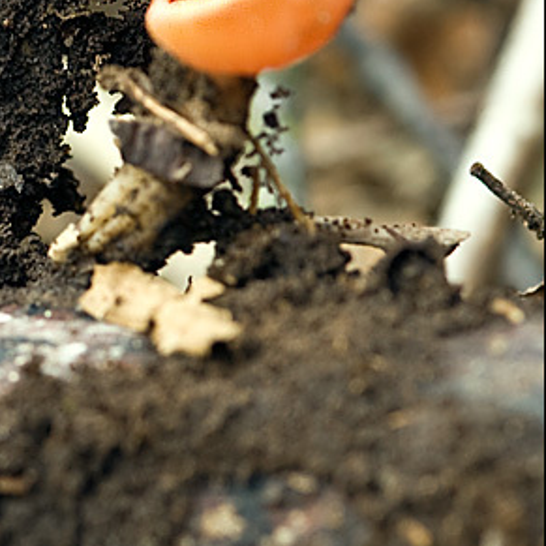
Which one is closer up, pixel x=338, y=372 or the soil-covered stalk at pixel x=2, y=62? Pixel x=338, y=372
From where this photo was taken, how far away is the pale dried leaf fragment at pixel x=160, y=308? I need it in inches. 6.6 in
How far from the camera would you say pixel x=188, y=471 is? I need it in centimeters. 15.5 cm
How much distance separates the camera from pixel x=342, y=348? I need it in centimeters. 15.9 cm
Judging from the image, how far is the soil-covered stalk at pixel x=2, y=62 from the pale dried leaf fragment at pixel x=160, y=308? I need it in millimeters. 29 mm
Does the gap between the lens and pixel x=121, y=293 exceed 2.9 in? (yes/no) Yes
